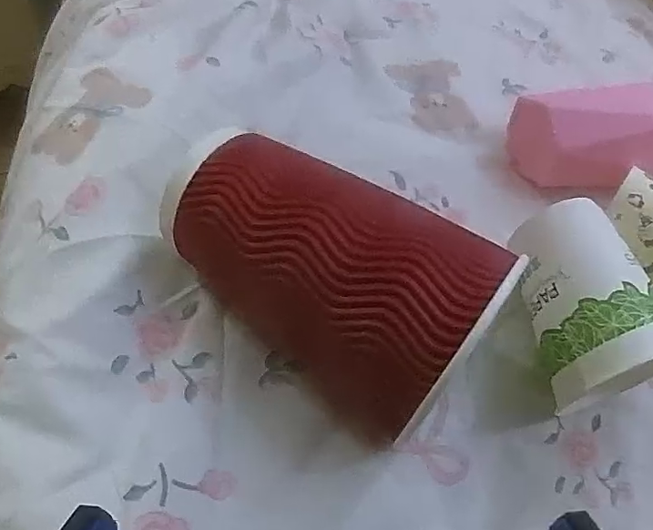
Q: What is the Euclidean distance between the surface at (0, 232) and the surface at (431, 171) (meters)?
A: 0.222 m
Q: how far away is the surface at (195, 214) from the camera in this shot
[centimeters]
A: 20.7 cm
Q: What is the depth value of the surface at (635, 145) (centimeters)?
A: 27.6 cm
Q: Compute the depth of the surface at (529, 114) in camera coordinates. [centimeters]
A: 29.0 cm
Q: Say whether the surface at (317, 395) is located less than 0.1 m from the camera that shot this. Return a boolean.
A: False
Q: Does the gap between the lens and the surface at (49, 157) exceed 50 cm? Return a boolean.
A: False
